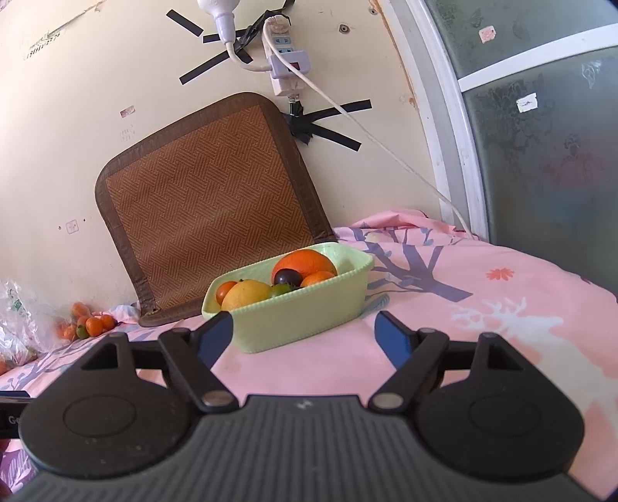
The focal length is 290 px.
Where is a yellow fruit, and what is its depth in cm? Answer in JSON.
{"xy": [250, 292], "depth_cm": 25.9}
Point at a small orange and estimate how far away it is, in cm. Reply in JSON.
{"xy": [316, 277], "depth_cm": 25.8}
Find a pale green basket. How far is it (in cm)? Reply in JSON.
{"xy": [299, 314], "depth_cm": 24.6}
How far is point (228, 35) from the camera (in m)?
0.355
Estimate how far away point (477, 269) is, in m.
0.274
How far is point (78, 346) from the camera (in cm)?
37.5
